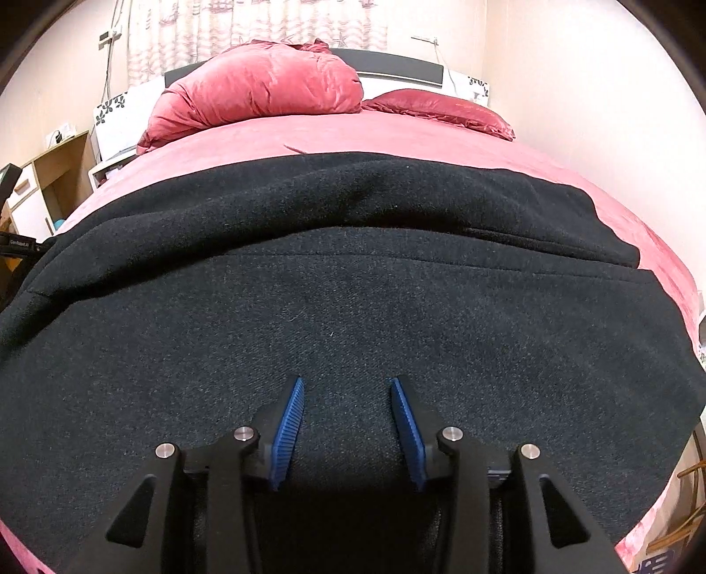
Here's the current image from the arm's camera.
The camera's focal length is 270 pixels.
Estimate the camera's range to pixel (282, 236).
The camera is 0.170 meters from pixel (282, 236).
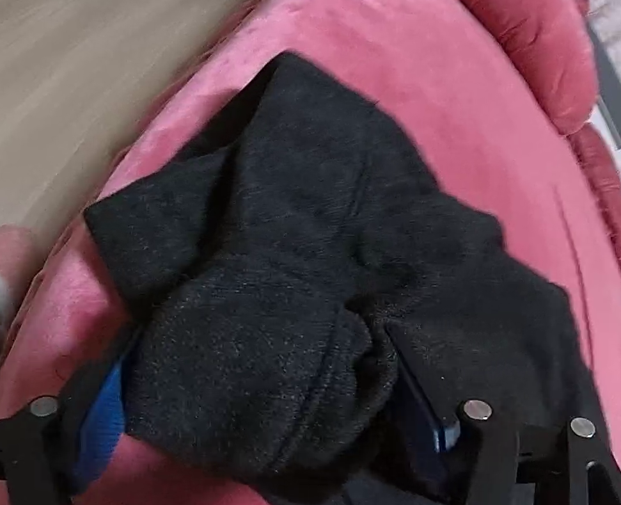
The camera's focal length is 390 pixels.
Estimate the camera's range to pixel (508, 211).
The camera is 0.370 meters from pixel (508, 211).
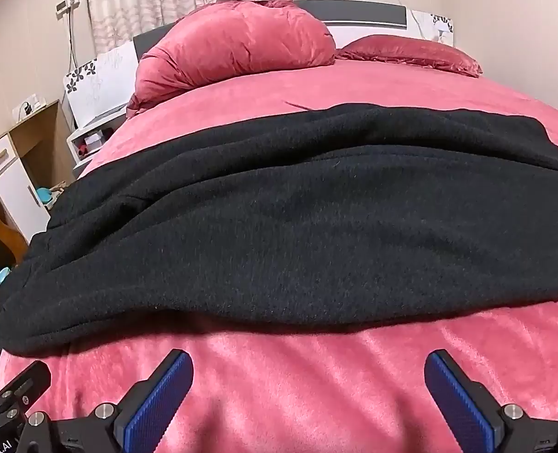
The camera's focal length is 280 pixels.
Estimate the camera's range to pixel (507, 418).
The camera is 0.048 meters from pixel (507, 418).
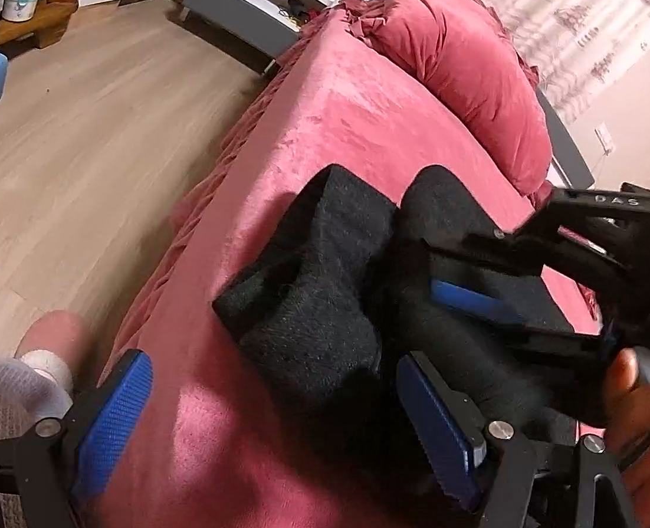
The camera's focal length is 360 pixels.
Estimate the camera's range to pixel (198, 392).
The camera is 0.151 meters from pixel (198, 392).
